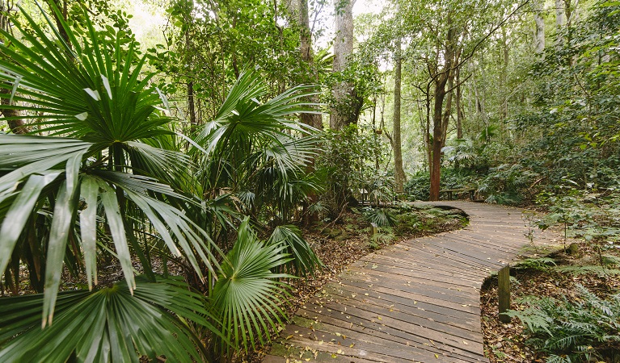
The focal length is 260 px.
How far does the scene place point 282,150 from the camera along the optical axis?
3.06 meters

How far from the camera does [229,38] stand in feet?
11.7

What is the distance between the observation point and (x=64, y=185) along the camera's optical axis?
33.3 inches

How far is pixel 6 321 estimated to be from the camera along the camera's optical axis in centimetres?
88

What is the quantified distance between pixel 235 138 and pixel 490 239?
494cm

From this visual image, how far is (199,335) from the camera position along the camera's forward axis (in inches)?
77.4

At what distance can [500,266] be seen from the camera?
3.68 metres

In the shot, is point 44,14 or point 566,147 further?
point 566,147

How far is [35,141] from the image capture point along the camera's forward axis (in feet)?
3.08

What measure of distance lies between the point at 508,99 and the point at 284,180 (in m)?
13.1

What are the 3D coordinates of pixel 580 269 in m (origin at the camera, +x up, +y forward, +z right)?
(-1.04, 3.03, 3.21)

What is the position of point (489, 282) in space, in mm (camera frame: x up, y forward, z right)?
(-1387, 3488, 2453)

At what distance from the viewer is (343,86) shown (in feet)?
20.7

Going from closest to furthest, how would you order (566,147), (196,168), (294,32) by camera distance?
1. (196,168)
2. (294,32)
3. (566,147)

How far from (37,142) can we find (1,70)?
13.7 inches

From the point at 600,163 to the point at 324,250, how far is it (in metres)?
6.74

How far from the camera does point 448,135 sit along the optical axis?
1966 centimetres

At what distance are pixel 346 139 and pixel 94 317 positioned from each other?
492 centimetres

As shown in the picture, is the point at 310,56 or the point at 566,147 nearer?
the point at 310,56

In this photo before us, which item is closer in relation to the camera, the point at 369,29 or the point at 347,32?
the point at 347,32

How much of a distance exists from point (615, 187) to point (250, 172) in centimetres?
493

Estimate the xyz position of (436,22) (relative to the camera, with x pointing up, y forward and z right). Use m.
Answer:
(4.43, 7.07, 3.52)

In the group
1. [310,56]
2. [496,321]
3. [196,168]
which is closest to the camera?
[196,168]
